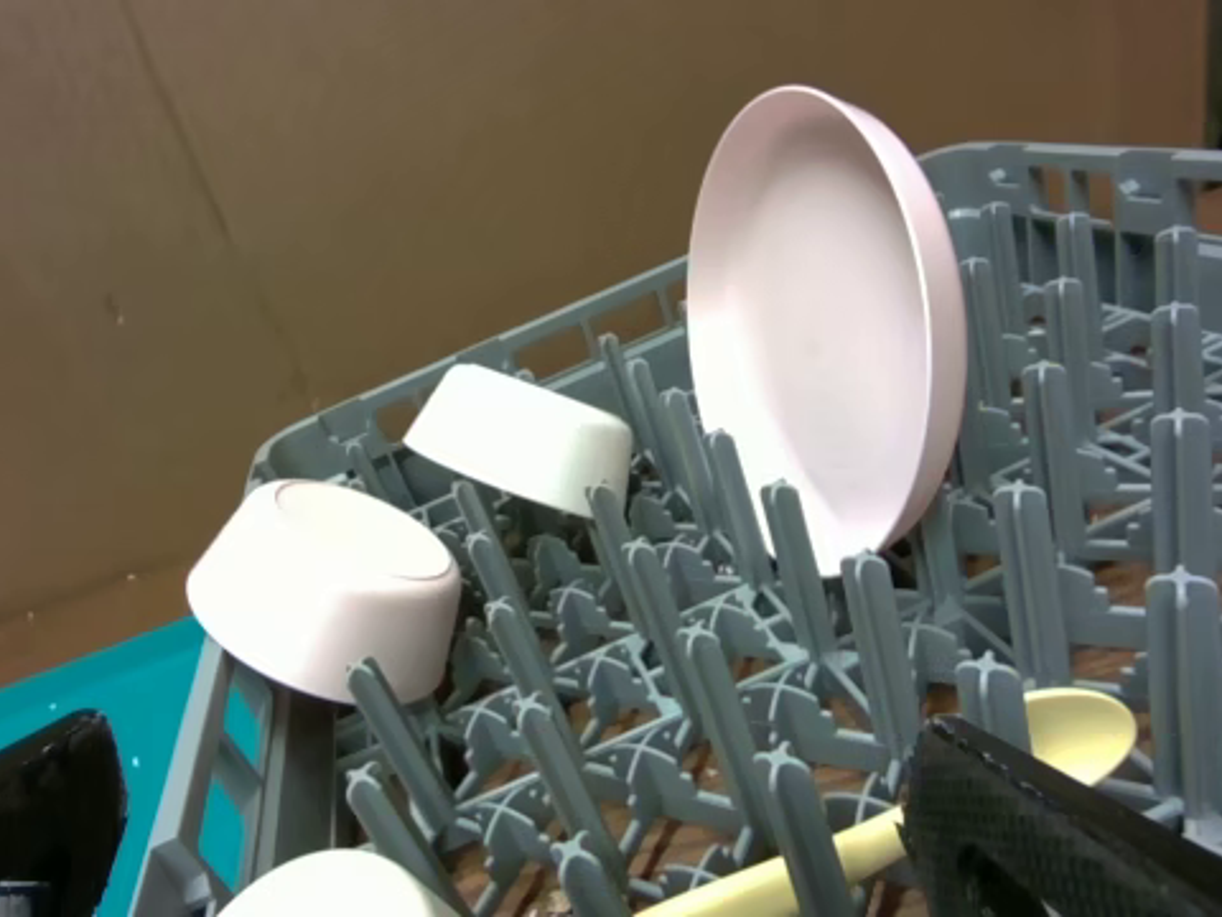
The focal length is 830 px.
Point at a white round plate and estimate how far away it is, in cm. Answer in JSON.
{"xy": [828, 306], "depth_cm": 34.0}
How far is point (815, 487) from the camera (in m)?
0.34
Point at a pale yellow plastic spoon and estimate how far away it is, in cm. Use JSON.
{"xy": [1083, 724], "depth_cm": 23.2}
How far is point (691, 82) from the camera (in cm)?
53.0
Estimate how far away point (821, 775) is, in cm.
28.4
